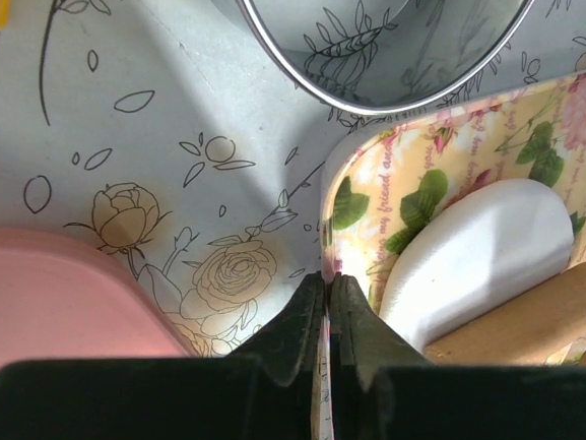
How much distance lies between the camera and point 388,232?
154 millimetres

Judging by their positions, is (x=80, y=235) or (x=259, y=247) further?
(x=259, y=247)

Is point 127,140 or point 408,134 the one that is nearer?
point 127,140

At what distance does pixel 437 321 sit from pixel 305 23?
0.133m

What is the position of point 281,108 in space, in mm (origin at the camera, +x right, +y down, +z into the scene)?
(-3, -29, 116)

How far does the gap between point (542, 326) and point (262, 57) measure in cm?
16.7

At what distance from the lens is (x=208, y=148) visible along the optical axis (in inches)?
4.51

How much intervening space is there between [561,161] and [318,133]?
11.8 cm

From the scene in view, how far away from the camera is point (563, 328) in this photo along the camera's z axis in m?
0.184

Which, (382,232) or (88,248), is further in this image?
(382,232)

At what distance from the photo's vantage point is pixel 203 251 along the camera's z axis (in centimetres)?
13.1

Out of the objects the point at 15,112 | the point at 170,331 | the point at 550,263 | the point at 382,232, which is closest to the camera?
the point at 15,112

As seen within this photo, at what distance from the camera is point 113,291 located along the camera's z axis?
0.112 meters

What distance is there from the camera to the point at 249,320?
0.155 meters

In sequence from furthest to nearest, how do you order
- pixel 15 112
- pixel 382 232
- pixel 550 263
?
pixel 550 263, pixel 382 232, pixel 15 112

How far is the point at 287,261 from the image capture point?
0.482 ft

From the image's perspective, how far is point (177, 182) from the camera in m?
0.116

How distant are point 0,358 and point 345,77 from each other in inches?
4.56

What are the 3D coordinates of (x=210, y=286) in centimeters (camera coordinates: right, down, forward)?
(-2.5, 2.1, 14.0)

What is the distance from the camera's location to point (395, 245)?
0.521 feet

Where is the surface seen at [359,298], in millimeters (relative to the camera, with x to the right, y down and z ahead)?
(18, 21, 114)

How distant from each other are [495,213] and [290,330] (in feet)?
0.357

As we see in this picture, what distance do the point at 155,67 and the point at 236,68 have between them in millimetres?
18
